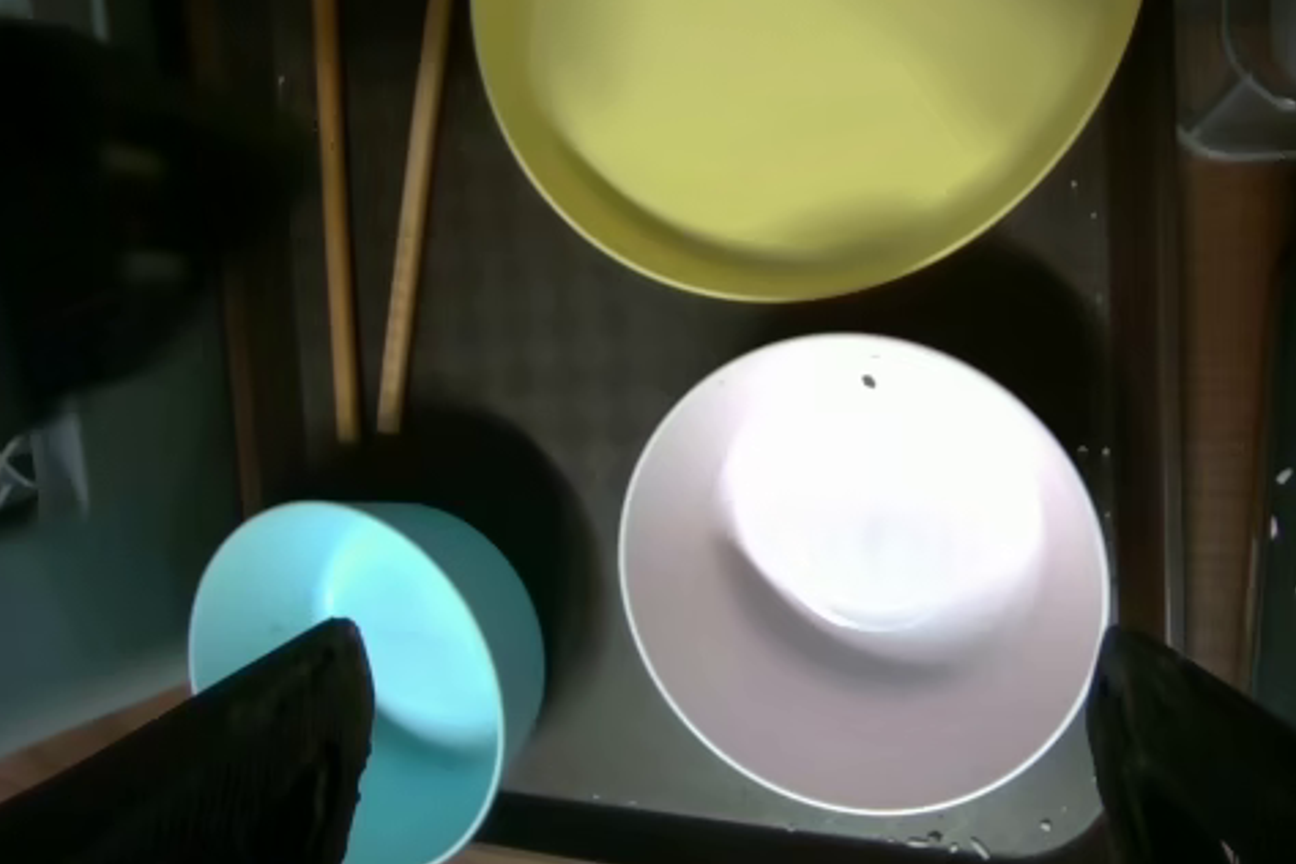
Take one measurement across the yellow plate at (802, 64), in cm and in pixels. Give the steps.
Actual size ~ 17.0 cm
Edge pixels: (490, 94), (1100, 94)
Size in pixels = 1100 - 490 = 610 px
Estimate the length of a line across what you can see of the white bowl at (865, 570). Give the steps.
Actual size ~ 11.9 cm
Edge pixels: (622, 575), (1105, 575)
Size in pixels = 1105 - 622 = 483 px
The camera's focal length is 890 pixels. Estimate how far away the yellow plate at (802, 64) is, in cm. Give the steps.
Distance = focal length * actual size / size in pixels = 890 * 17.0 / 610 = 24.8 cm
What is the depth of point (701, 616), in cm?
25.3
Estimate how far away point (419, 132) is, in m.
0.296
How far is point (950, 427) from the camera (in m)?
0.246
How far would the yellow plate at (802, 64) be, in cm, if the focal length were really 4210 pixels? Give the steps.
Distance = focal length * actual size / size in pixels = 4210 * 17.0 / 610 = 117.3 cm
